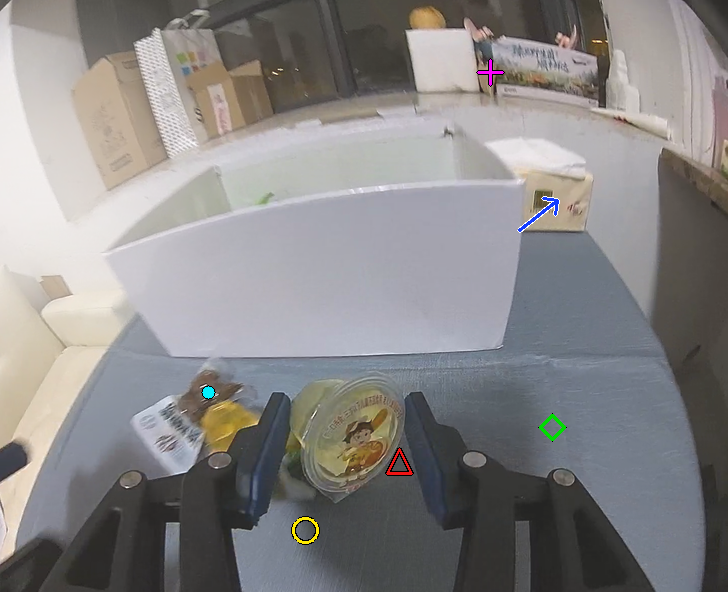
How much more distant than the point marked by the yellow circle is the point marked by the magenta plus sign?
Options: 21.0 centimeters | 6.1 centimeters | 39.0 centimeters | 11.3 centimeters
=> 39.0 centimeters
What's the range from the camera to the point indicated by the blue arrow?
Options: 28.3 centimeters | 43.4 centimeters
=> 28.3 centimeters
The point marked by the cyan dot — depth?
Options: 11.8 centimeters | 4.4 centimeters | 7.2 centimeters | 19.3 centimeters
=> 19.3 centimeters
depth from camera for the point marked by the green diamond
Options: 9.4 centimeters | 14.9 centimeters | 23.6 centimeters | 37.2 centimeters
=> 14.9 centimeters
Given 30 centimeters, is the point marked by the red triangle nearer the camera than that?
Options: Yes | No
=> Yes
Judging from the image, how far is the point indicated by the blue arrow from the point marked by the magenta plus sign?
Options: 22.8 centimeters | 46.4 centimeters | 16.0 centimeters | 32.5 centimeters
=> 46.4 centimeters
